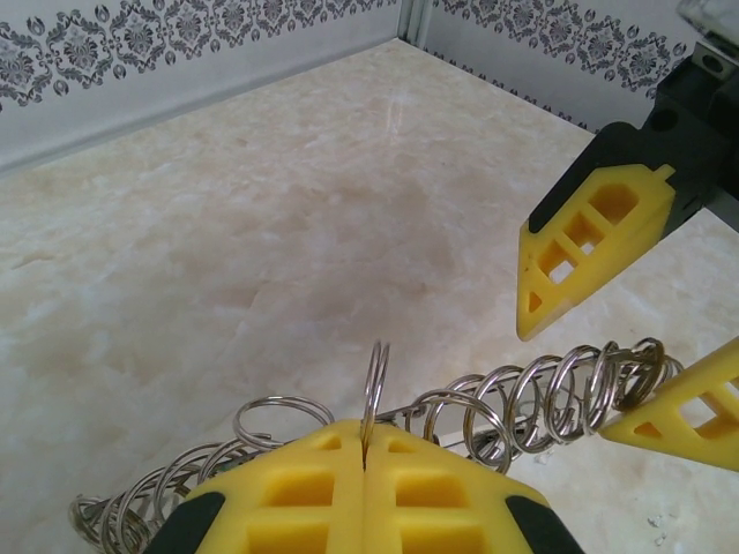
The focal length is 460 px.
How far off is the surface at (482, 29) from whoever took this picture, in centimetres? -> Approx. 70.0 centimetres.
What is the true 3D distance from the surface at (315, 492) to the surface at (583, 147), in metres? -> Approx. 0.605 metres.
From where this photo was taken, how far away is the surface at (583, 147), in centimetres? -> Approx. 56.6 centimetres.
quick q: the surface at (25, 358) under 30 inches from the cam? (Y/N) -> Y.
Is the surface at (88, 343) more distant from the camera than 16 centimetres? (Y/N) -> Y.
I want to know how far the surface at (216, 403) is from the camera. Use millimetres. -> Approx. 295 millimetres.
